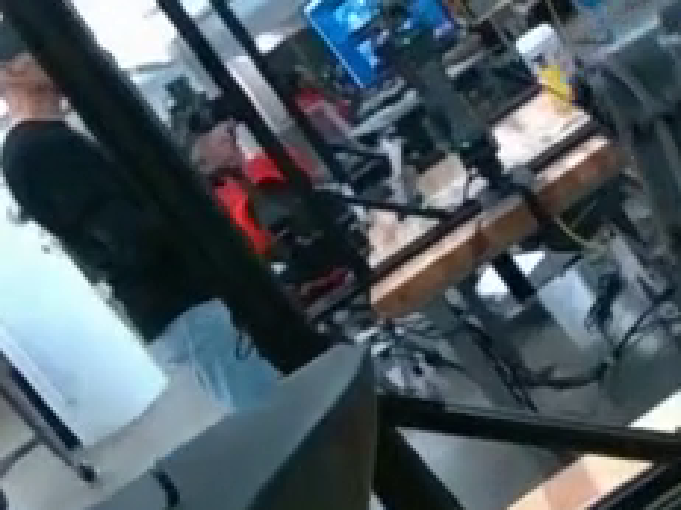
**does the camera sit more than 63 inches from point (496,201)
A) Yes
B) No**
A

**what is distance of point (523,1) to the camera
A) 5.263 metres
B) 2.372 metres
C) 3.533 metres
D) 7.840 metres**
A

